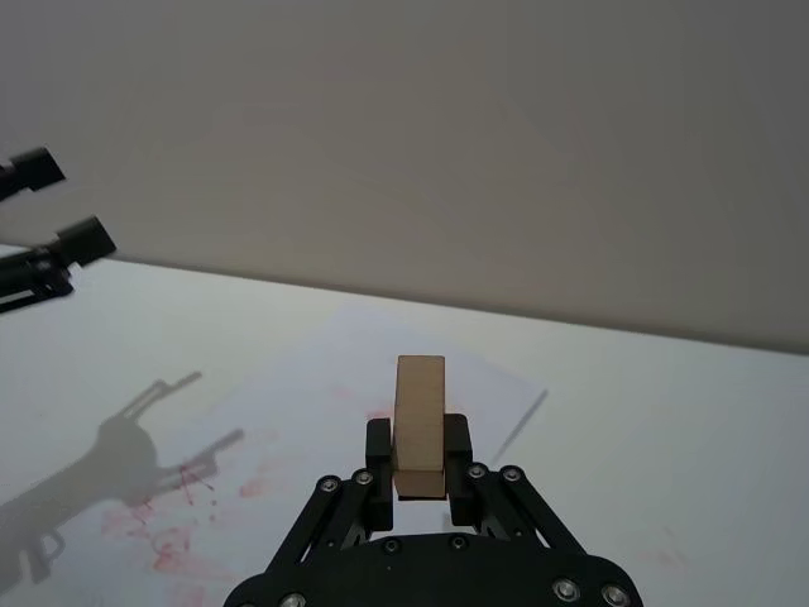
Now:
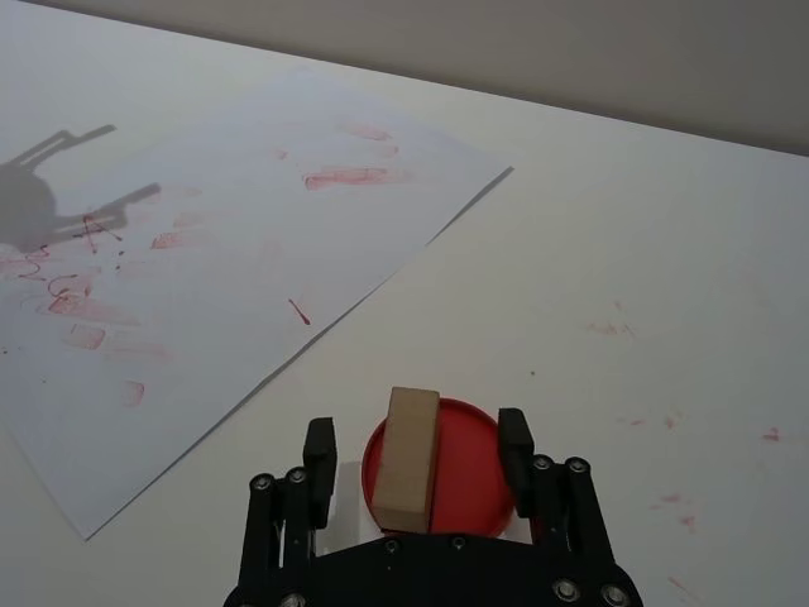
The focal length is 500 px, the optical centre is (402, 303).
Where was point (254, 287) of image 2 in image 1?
hidden
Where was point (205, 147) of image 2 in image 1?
[279, 389]
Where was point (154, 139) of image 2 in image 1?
[236, 384]
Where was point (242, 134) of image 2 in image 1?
[309, 374]
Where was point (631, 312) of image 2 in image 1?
[682, 540]
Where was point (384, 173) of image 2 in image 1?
hidden
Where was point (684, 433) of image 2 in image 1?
out of view
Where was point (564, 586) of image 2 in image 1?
on the gripper
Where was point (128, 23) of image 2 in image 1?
[209, 274]
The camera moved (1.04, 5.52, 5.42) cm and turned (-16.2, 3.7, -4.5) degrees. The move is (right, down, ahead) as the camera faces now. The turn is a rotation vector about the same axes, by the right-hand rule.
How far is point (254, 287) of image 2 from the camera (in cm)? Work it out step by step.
Match in image 1: hidden, so can't triangulate
Depth by eye ≈ 27.3 cm
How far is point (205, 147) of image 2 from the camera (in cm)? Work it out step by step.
Match in image 1: (279, 389)
Lens distortion: small
Without the rotation = (279, 389) rotated by (16.2, -3.7, 4.5) degrees = (244, 236)
Disparity in y = 236 - 147 = 89 px
Pixels from centre = 236 - 303 = -67 px
Depth = (focal length · move down - pixels from centre · move ahead) / disparity = (500 · 5.52 - (-67) · 5.42) / 89 = (2760 - (-363.14)) / 89 = 3123.14 / 89 = 35.1 cm
